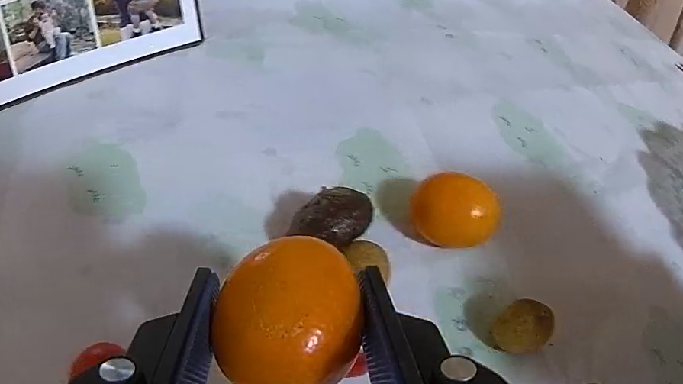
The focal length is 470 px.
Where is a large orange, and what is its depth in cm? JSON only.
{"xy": [285, 319], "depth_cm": 9.4}
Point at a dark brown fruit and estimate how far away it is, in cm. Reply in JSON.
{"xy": [336, 216], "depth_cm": 19.7}
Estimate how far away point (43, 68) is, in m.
0.30
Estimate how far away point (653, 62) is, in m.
0.42
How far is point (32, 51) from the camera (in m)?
0.29
